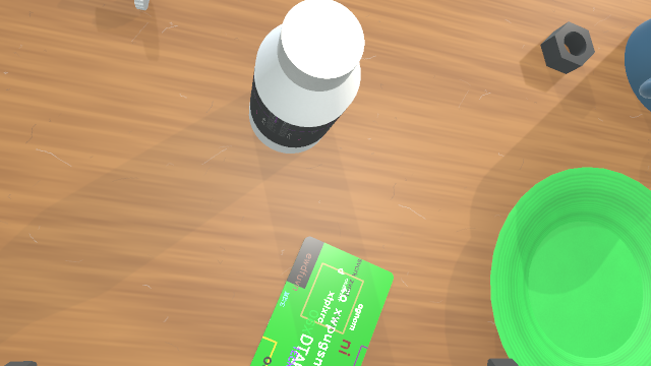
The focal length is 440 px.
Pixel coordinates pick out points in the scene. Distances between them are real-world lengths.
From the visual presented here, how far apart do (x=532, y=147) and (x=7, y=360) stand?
0.300 meters

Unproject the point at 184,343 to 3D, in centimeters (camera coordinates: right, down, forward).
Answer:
(-6.9, 7.8, 21.6)

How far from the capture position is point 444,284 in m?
0.249

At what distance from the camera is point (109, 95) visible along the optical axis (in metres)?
0.226

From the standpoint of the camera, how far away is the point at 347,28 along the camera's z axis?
158 mm

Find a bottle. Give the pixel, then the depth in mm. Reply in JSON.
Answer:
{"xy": [305, 75], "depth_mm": 154}

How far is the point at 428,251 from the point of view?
0.820 feet

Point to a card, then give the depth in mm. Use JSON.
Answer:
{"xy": [324, 310], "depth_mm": 232}

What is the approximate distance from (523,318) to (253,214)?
0.522 feet

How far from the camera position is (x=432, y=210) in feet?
0.833

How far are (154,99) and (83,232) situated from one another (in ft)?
0.245

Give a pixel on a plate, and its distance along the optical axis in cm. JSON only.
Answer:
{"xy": [576, 272], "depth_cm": 26.3}

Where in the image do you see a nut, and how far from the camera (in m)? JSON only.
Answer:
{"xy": [574, 44], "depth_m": 0.285}

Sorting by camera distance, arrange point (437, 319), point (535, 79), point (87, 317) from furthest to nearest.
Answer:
point (535, 79)
point (437, 319)
point (87, 317)

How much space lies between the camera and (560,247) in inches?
10.38

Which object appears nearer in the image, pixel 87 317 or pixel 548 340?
pixel 87 317

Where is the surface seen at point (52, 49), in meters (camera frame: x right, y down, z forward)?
(-0.138, -0.067, 0.223)

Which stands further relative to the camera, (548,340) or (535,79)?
(535,79)

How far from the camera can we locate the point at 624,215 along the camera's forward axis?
26.9 centimetres

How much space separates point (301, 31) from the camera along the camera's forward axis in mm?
154

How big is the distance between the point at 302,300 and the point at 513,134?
0.162 metres
